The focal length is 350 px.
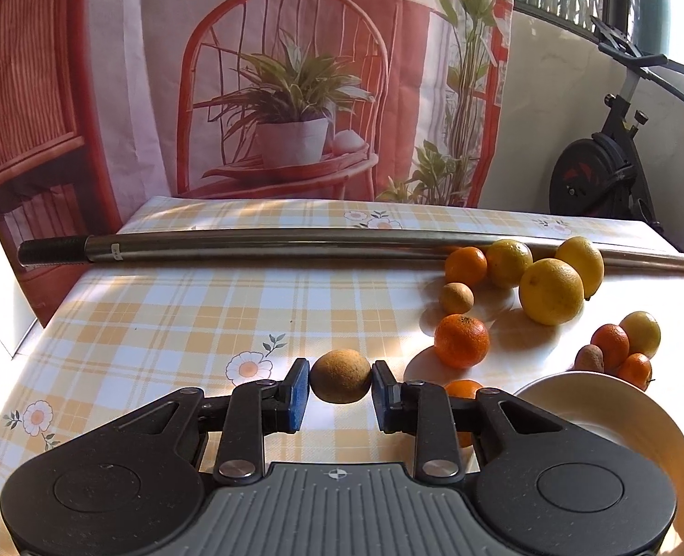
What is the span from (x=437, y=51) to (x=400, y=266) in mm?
618

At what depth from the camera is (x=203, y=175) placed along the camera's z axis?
1.680 feet

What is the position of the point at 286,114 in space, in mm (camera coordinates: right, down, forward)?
(-92, -276, 532)

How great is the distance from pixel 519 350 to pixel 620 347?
0.290 ft

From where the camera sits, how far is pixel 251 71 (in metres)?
0.455

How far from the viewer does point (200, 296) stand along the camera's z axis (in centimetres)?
27.3

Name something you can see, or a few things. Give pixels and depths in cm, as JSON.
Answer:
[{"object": "small brown fruit", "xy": [340, 376], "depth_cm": 13.8}, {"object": "tablecloth", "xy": [160, 315], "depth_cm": 25.2}, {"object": "metal pole", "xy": [276, 245], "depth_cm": 30.8}]

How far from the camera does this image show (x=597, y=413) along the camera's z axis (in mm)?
168

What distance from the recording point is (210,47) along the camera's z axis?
0.393m

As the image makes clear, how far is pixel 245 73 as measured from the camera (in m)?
0.451

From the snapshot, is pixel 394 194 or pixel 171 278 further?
pixel 394 194

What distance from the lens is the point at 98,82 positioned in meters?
0.320

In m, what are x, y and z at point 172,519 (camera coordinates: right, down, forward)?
(-0.028, 0.040, 0.042)

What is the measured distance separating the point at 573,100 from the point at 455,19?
3.077 ft

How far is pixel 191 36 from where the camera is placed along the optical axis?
1.204ft

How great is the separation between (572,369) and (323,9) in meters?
0.606

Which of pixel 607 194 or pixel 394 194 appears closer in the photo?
pixel 394 194

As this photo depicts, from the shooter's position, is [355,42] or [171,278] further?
[355,42]
